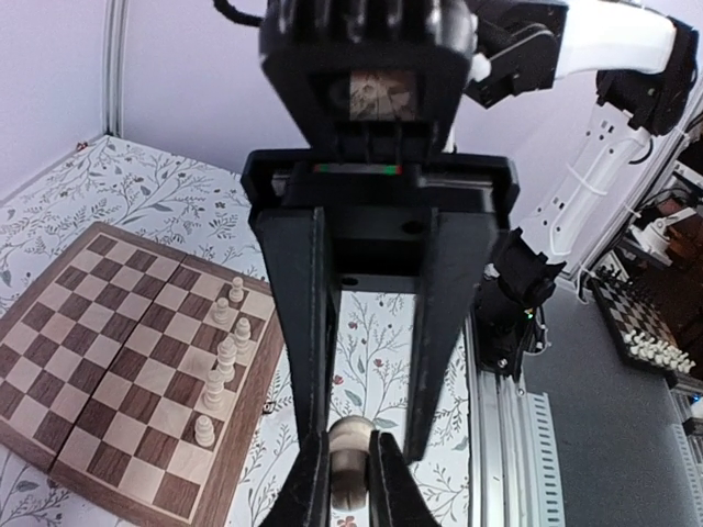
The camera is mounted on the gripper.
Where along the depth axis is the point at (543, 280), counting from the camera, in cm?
~41.4 cm
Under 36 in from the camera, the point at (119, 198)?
Yes
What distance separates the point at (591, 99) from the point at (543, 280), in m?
~0.351 m
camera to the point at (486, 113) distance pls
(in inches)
~22.1 in
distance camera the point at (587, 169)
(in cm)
~34.3 cm
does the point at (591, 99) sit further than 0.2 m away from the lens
Yes
